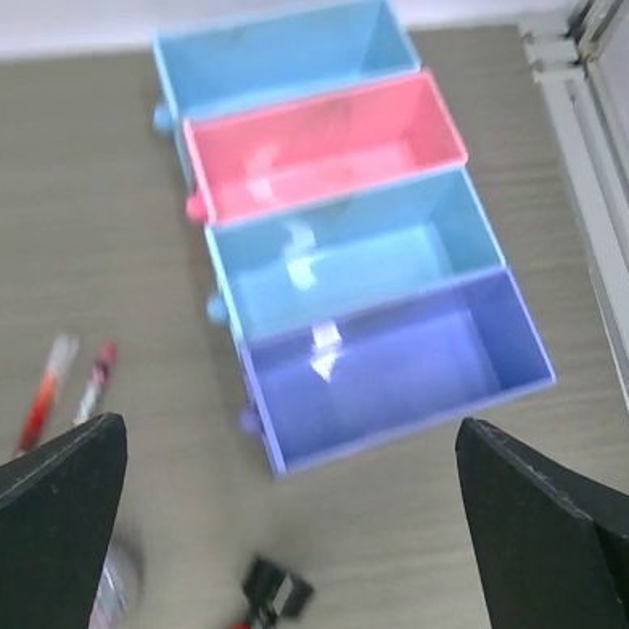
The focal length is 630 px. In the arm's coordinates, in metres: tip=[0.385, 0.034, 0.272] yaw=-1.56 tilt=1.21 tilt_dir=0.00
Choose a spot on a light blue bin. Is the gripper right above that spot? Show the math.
Light blue bin: at (300, 269)
Spot straight below the gripper: (277, 522)
Gap right in the picture ≈ 0.012 m
Gap up in the picture ≈ 0.174 m
Picture right, in the arm's axes = (cos(yaw), sin(yaw)) = (cos(-1.56), sin(-1.56)) = (0.011, -1.000)
Picture up, in the arm's axes = (-sin(yaw), cos(yaw)) = (1.000, 0.011)
Move = gap right × picture right + gap up × picture up = 0.012 × (0.011, -1.000) + 0.174 × (1.000, 0.011) = (0.174, -0.010) m
Goal = tip + move = (0.385, 0.034) + (0.174, -0.010) = (0.559, 0.024) m
Distance to move = √(0.174² + (-0.010)²) = 0.174 m
Lined up (within 0.02 m)? 0.174 ≥ 0.02, so no
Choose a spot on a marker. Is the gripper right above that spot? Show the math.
Marker: at (66, 343)
Spot straight below the gripper: (277, 522)
Gap right in the picture ≈ -0.143 m
Gap up in the picture ≈ 0.114 m
Picture right, in the arm's axes = (cos(yaw), sin(yaw)) = (cos(-1.56), sin(-1.56)) = (0.011, -1.000)
Picture up, in the arm's axes = (-sin(yaw), cos(yaw)) = (1.000, 0.011)
Move = gap right × picture right + gap up × picture up = -0.143 × (0.011, -1.000) + 0.114 × (1.000, 0.011) = (0.112, 0.144) m
Goal = tip + move = (0.385, 0.034) + (0.112, 0.144) = (0.497, 0.178) m
Distance to move = √(0.112² + 0.144²) = 0.182 m
Lined up (within 0.02 m)? 0.182 ≥ 0.02, so no
